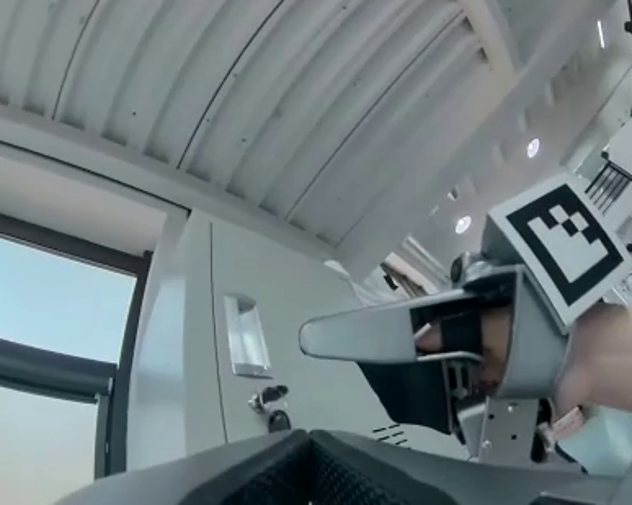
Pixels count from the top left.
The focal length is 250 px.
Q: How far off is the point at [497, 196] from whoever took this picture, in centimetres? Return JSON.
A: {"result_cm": 553}
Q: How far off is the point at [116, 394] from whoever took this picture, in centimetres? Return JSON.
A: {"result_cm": 56}
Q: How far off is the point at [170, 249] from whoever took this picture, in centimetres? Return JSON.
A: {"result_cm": 88}
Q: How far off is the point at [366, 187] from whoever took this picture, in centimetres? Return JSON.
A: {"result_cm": 169}
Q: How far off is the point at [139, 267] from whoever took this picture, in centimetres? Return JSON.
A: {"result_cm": 107}
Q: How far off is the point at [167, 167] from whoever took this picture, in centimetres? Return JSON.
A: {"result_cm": 116}
